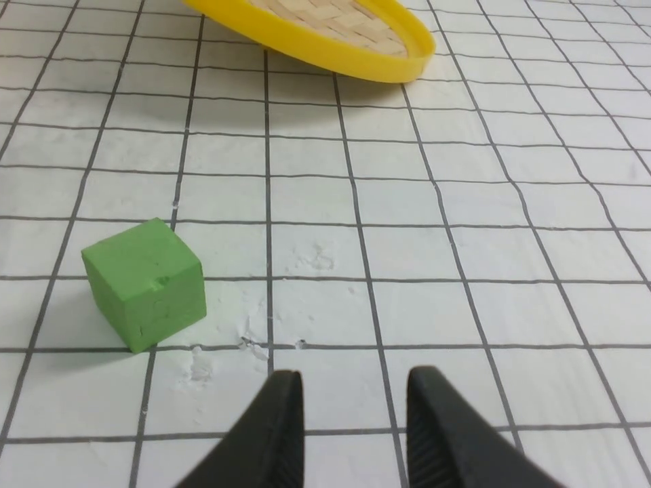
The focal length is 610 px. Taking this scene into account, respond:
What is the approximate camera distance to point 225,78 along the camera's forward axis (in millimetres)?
418

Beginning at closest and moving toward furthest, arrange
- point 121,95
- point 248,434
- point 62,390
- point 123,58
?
point 248,434, point 62,390, point 121,95, point 123,58

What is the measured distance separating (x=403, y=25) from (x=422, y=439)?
0.431 metres

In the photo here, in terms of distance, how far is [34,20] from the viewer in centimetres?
45.4

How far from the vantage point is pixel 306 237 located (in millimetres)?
310

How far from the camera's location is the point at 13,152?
33.9 cm

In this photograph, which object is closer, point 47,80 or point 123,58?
point 47,80

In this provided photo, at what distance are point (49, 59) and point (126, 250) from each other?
237 mm

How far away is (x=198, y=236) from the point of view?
303mm

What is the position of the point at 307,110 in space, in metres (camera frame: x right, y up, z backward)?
(-0.012, 0.086, -0.398)

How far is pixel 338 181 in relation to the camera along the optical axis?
0.346 m

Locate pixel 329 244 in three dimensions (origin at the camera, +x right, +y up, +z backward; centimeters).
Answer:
(0.2, 0.0, -30.7)

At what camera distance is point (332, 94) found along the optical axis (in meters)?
0.415

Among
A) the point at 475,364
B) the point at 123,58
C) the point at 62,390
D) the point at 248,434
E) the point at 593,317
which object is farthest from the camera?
the point at 123,58

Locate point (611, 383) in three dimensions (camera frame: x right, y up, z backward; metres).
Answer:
(0.121, -0.059, -0.259)

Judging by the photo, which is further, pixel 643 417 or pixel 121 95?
pixel 121 95

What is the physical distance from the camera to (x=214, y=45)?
450 millimetres

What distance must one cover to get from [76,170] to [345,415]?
20.1 cm

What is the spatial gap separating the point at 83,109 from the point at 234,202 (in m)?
0.126

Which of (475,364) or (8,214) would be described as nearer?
(475,364)

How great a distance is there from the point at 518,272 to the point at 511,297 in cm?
1.9

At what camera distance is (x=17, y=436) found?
220mm

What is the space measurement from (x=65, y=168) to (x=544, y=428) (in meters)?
0.268
